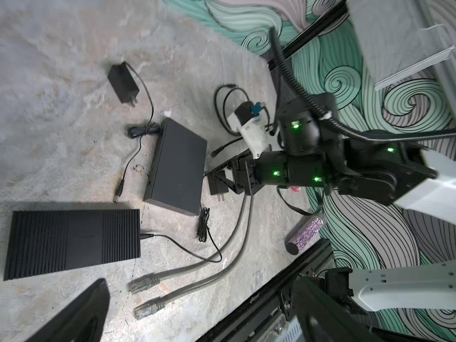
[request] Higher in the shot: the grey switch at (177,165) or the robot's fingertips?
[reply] The grey switch at (177,165)
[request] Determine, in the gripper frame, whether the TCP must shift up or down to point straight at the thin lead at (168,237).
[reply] down
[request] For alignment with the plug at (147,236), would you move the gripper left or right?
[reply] left
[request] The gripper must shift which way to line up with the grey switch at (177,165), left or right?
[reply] left
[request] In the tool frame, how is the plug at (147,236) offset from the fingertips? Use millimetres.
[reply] left 81, down 124, forward 167
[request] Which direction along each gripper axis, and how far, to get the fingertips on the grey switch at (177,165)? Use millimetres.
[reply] left 40, down 57, forward 268
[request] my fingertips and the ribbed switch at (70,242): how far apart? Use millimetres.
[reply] 209
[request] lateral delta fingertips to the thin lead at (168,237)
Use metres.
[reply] left 0.053
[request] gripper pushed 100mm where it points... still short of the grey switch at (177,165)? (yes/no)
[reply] Yes
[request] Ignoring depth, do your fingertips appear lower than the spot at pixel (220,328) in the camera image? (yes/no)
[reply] No
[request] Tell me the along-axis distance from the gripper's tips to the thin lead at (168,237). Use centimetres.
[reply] 19.2
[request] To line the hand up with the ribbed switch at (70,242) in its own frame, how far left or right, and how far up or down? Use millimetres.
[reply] left 155, down 83
